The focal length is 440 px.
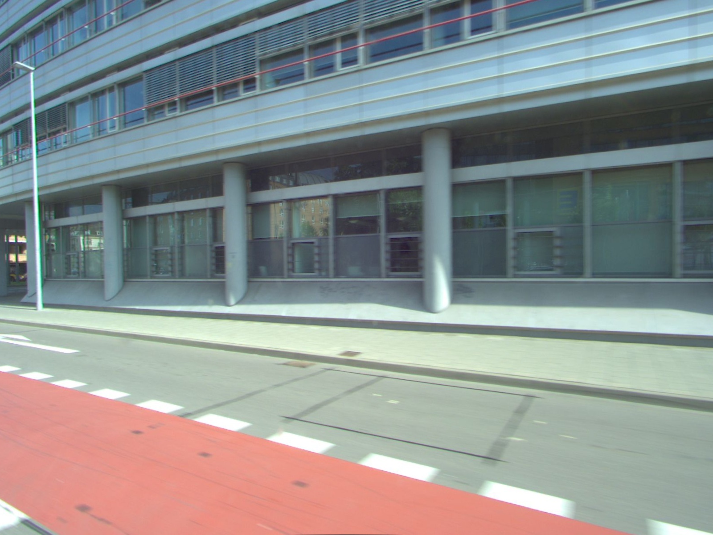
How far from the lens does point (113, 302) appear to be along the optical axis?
15.0 meters

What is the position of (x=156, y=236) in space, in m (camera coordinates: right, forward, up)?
(-7.17, 15.51, 1.06)

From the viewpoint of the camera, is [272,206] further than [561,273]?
Yes

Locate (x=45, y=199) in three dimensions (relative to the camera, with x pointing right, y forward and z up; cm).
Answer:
(-1305, 1805, 276)

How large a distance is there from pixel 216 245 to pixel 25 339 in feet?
18.2

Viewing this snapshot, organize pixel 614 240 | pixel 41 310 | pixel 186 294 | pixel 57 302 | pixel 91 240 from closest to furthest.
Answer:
pixel 614 240 → pixel 186 294 → pixel 41 310 → pixel 57 302 → pixel 91 240

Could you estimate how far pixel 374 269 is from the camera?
1133 cm

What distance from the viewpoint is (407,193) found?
36.7 feet

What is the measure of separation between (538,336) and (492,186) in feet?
11.5

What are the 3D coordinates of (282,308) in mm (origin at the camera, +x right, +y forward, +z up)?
(-1967, 11541, -1049)

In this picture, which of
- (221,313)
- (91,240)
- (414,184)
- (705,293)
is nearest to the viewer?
(705,293)

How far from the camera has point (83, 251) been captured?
17.6 m

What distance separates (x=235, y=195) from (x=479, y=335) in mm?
7617

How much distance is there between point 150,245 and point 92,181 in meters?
2.86

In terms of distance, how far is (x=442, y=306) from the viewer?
9.69 m

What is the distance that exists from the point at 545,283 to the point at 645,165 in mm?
2842

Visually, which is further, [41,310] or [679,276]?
[41,310]

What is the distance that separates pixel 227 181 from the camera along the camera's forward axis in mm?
12419

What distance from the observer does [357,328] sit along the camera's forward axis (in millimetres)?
10339

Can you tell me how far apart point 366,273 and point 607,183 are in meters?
5.70

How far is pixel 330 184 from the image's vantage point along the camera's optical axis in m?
11.6

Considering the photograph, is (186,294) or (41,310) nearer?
(186,294)

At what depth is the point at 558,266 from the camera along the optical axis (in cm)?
945
